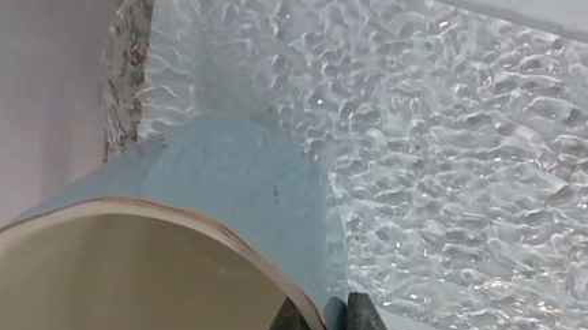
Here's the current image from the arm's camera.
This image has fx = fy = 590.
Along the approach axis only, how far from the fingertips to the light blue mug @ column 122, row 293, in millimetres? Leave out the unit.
8
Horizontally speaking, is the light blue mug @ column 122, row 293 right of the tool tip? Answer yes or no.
No.
